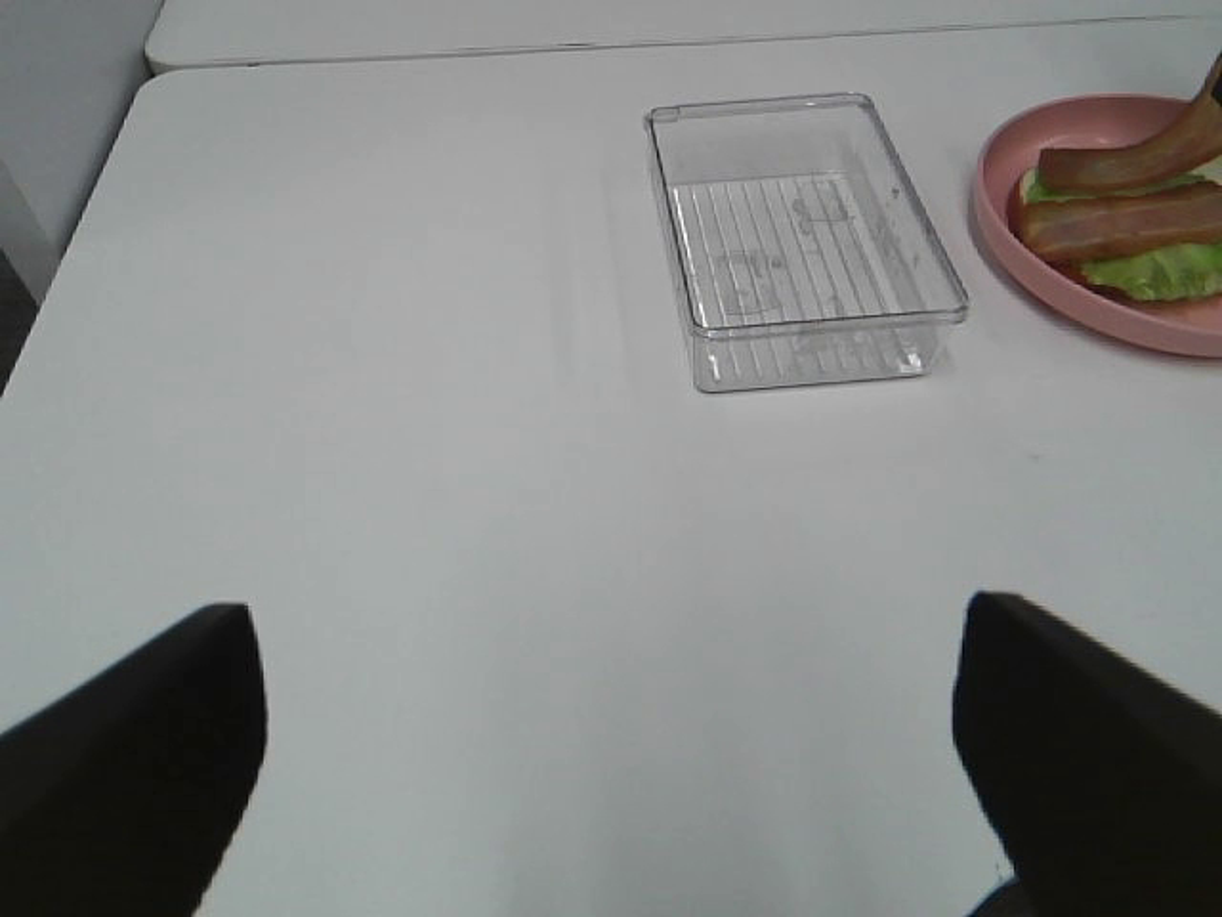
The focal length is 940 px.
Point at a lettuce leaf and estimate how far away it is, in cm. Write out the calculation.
Position in the image: (1177, 272)
Opposite edges: (1150, 252), (1155, 298)
Apparent size = √((1155 - 1150)² + (298 - 252)²) = 46 px
Physical size ≈ 2.6 cm
Distance = focal length · physical size / apparent size = 940 · 2.6 / 46 = 53.1 cm
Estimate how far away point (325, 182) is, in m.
0.592
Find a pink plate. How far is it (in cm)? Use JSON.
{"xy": [1089, 119], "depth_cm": 59.4}
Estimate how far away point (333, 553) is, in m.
0.417
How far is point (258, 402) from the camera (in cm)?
47.5
